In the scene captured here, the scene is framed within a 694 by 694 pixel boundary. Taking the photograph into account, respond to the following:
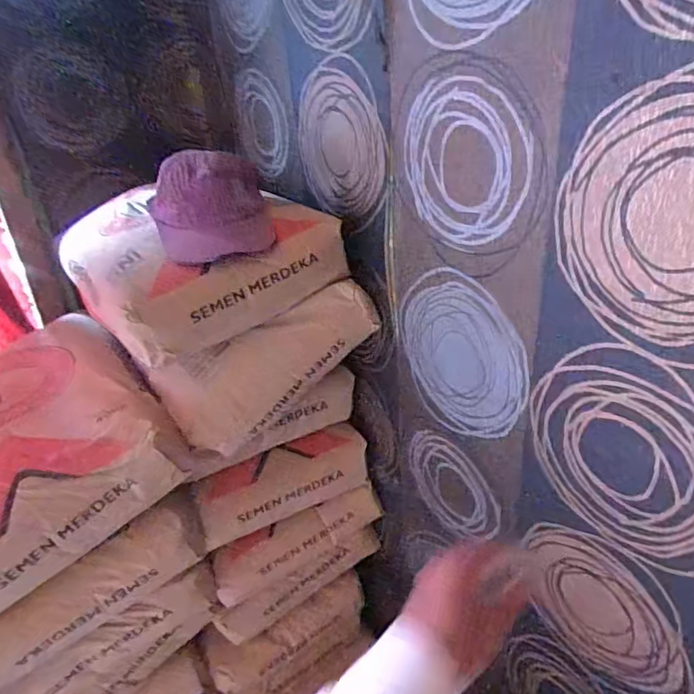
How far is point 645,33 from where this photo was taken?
44.6 cm

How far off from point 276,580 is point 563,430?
27.35 inches

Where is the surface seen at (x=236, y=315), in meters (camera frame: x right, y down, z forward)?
(-0.163, -0.047, 0.790)

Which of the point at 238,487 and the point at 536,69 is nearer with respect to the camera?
the point at 536,69

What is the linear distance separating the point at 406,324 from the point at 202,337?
32.0cm

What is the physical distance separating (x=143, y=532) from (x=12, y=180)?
2.506 ft

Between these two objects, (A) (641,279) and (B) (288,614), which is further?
(B) (288,614)

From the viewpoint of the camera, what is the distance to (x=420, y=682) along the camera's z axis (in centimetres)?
37.9

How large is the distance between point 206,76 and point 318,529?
97.8 cm

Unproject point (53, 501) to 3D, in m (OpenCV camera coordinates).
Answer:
(-0.402, 0.212, 0.737)

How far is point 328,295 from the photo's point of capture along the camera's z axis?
2.835 ft

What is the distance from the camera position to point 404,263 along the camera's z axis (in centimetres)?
80.2

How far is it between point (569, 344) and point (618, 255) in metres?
0.122

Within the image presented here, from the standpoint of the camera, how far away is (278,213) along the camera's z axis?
801 millimetres

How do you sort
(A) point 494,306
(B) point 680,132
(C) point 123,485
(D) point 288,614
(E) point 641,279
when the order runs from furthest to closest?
(D) point 288,614
(C) point 123,485
(A) point 494,306
(E) point 641,279
(B) point 680,132

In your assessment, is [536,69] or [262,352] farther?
[262,352]

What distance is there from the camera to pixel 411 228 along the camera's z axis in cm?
76.2

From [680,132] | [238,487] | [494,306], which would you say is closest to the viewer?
[680,132]

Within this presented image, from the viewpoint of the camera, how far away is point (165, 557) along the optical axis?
892mm

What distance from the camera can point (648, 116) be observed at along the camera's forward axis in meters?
0.465

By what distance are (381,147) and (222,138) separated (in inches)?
22.56

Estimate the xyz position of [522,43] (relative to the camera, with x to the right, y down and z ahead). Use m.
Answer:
(0.174, -0.300, 0.533)

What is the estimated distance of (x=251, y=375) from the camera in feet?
2.784
